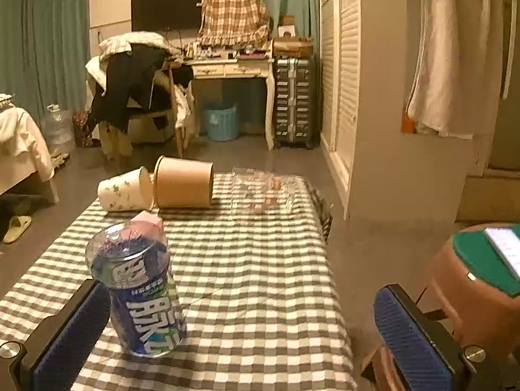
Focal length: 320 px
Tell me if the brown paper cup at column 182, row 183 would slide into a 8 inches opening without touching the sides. yes
